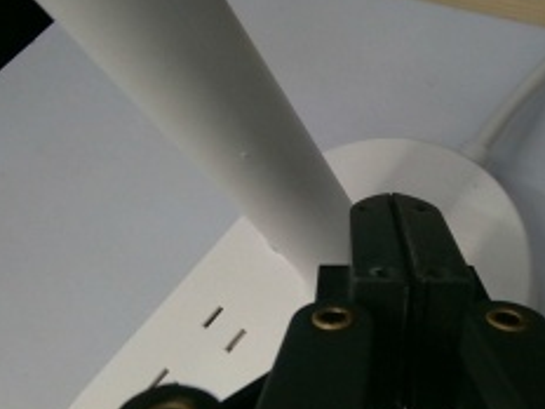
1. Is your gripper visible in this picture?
Yes, it is.
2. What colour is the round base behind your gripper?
The round base is white.
3. Estimate depth: point (243, 302). Measure in inches. Just the number.
6.4
4. Answer this for the image: point (43, 339) closer to the camera than point (50, 118)?
yes
5. How far into the scene is the pole near (158, 57), counting from the camera? Measure in inches. Just the number.
3.1
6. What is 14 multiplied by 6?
14 multiplied by 6 is 84.
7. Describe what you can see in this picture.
A closed dark gripper is in front of a thick white pole with a round white base, next to a white power strip with slots on a pale surface.
8. Give the 3D distance separating the pole near (158, 57) and point (226, 290). Measure in inches. Just the number.
4.0
